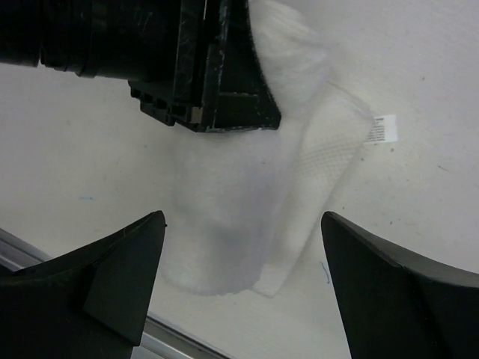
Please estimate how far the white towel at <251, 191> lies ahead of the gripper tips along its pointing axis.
4.9 centimeters
